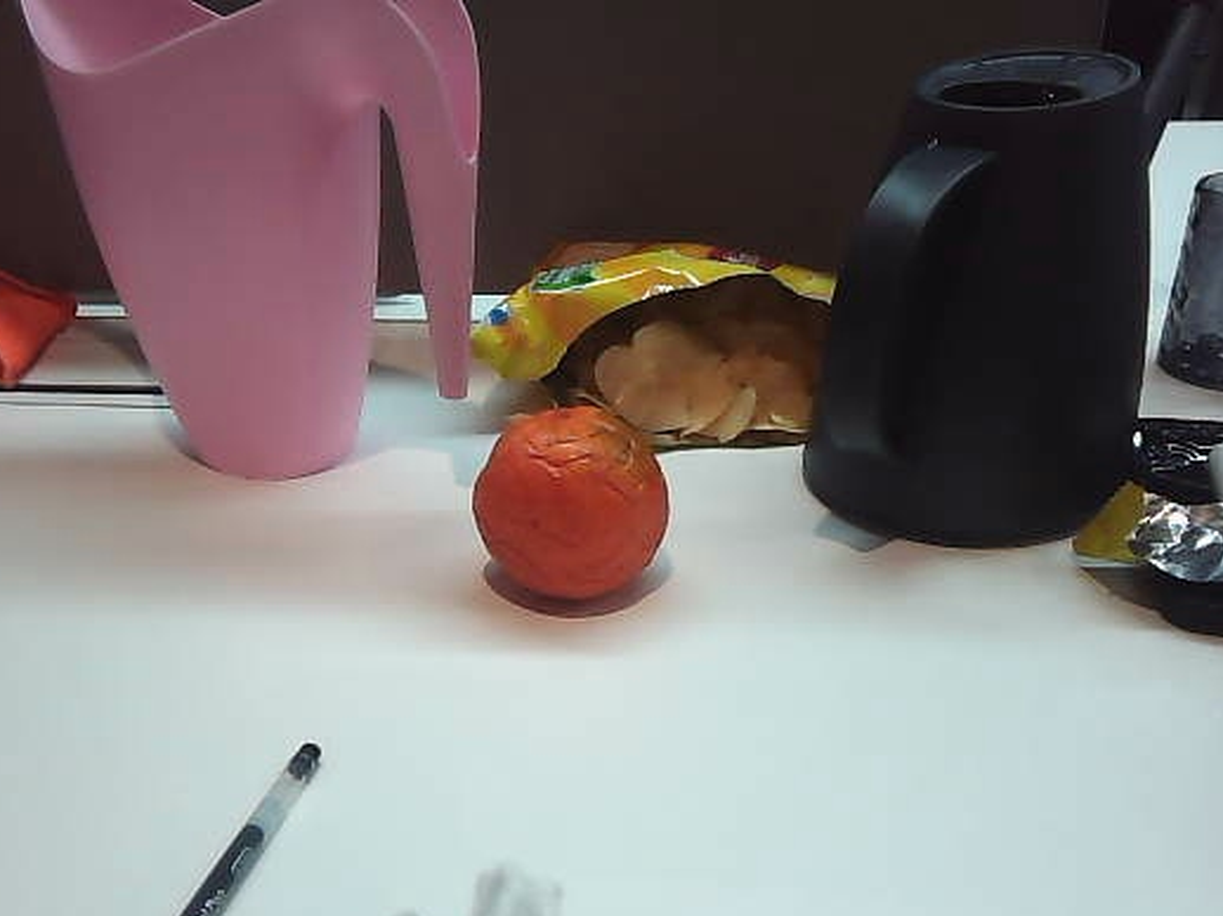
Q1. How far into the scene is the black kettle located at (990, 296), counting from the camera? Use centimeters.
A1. 39.5

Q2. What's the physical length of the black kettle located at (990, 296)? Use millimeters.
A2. 196

